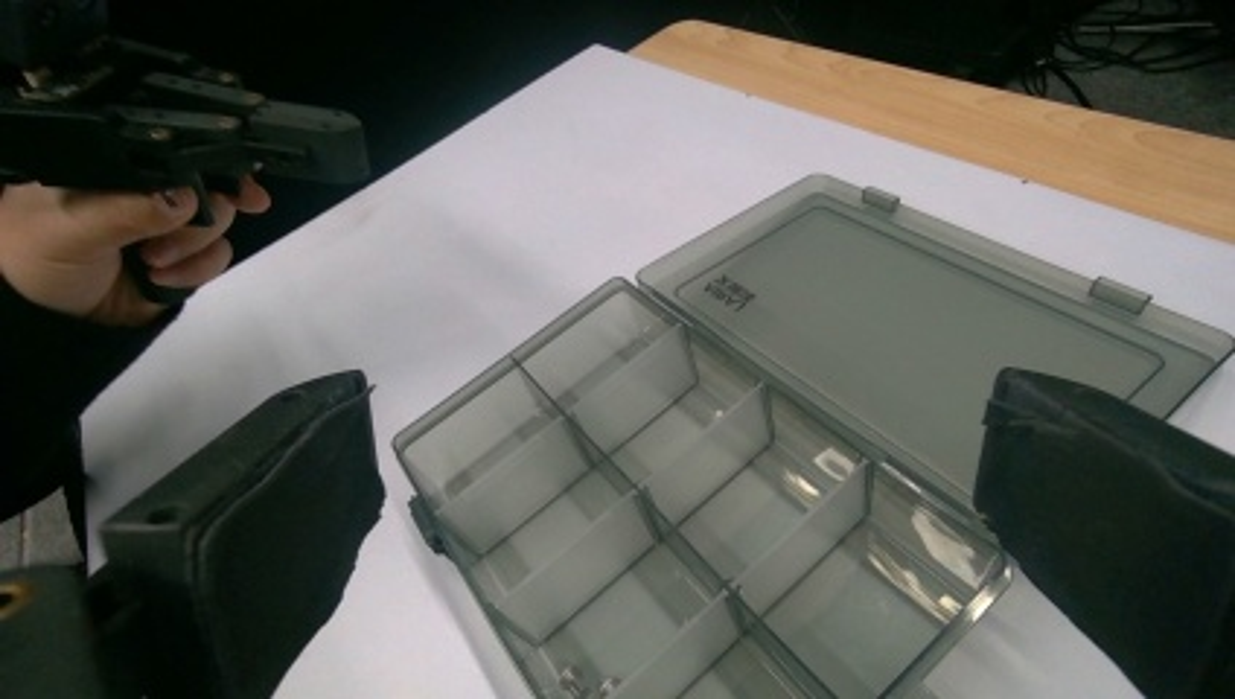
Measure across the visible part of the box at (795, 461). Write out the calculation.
Real size ≈ 28.1 cm
Endpoints: (518, 662), (1058, 271)
Size in the image = √((1058 - 518)² + (662 - 271)²) = 667 px
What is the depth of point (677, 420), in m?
0.291
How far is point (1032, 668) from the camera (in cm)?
19.8
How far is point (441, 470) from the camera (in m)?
0.298
